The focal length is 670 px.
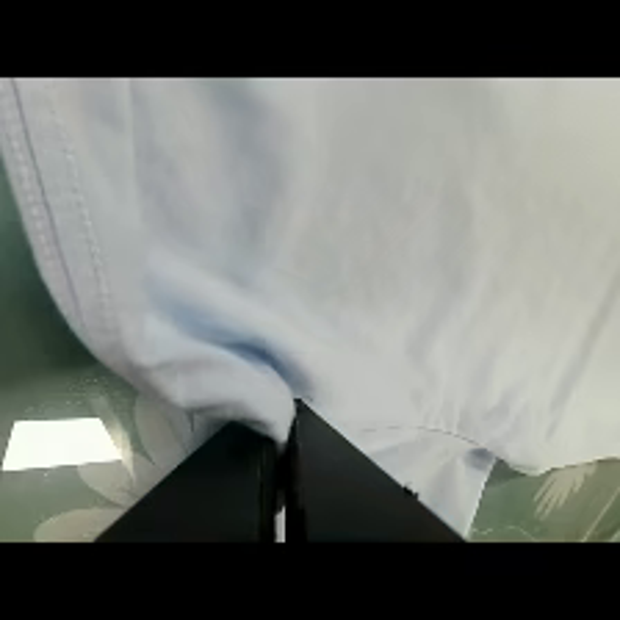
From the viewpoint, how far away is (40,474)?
0.16m
